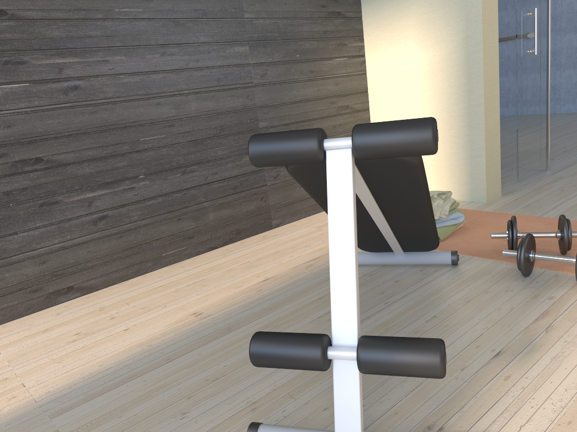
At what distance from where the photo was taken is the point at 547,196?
314 cm

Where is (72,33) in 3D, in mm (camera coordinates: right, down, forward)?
(-977, -827, 2259)

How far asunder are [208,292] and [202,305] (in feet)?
0.47

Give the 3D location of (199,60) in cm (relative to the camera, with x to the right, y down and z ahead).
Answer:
(-48, -84, 270)

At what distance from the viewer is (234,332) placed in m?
1.85

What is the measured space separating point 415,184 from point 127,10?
179 cm

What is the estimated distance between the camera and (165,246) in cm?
268

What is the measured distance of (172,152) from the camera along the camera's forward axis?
265cm

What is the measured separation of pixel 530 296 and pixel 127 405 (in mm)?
1438

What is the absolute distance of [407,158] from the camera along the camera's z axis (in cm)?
119

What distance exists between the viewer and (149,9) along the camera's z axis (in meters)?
2.48

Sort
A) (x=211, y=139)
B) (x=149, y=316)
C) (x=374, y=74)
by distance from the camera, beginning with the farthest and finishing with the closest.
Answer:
(x=374, y=74)
(x=211, y=139)
(x=149, y=316)

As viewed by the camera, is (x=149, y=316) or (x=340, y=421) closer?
(x=340, y=421)

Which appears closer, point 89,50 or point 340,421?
point 340,421

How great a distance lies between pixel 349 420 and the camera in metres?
1.13

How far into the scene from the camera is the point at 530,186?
3.43 meters

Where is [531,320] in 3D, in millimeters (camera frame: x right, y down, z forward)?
(811, 351, 1670)

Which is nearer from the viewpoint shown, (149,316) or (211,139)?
(149,316)

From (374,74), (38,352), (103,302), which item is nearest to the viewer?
(38,352)

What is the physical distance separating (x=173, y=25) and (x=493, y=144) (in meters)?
2.04

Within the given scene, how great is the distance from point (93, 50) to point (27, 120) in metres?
0.45

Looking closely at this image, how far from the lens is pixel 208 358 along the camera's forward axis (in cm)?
169

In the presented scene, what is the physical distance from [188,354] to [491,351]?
0.99 metres
